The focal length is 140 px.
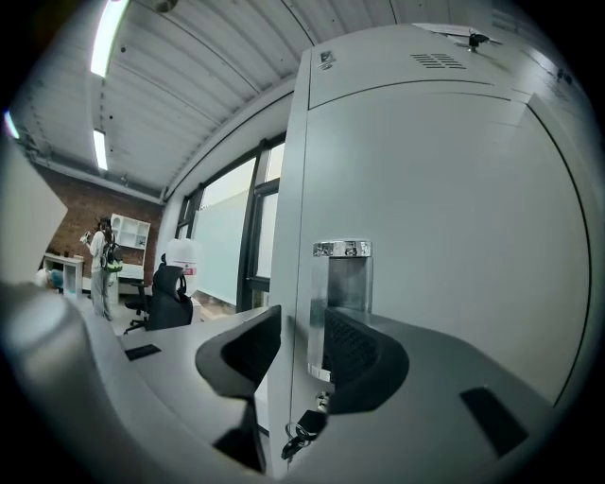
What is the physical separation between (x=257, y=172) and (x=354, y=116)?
54.69 inches

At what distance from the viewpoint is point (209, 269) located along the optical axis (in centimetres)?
158.7

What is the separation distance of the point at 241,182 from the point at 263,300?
1332mm

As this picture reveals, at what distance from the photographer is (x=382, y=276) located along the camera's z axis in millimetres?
79

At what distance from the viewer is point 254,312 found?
8.8 cm

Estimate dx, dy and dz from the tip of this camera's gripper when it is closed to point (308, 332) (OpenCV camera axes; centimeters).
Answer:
(1.1, 1.5, -1.2)

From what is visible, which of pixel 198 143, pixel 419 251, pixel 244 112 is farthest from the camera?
pixel 198 143

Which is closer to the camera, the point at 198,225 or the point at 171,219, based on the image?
the point at 198,225

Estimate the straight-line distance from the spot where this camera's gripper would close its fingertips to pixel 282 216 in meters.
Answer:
0.079

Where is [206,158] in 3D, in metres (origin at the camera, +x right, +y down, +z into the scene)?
(-1.373, -1.165, 1.652)

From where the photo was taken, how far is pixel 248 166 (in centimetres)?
158.8

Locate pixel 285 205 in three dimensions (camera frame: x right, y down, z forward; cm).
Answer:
(-1.5, -3.1, 12.8)

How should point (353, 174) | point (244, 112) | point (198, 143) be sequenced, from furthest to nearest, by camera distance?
point (198, 143)
point (244, 112)
point (353, 174)

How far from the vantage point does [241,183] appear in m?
1.564

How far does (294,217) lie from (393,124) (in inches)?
4.72

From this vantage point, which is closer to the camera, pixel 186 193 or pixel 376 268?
pixel 376 268

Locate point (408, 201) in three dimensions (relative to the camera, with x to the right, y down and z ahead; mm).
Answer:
(68, -24, 78)

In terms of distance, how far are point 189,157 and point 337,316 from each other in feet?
9.972

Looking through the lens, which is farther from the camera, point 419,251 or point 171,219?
point 171,219

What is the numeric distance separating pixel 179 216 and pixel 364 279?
148.25 inches

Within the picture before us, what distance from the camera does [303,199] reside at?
0.392ft

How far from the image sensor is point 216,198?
6.094 ft

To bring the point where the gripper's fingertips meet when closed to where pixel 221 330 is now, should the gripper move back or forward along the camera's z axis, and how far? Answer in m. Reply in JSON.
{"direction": "back", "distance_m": 0.047}

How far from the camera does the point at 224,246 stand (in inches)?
57.48

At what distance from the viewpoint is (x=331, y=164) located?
0.113 m

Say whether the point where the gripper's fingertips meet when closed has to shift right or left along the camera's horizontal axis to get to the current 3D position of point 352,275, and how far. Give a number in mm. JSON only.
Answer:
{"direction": "right", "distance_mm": 38}
